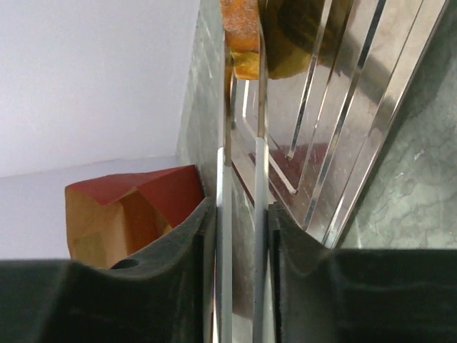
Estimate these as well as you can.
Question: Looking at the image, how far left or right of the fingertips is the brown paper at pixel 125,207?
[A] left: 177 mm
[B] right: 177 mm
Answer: A

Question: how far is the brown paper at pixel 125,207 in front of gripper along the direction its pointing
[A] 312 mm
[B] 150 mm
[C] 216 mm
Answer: B

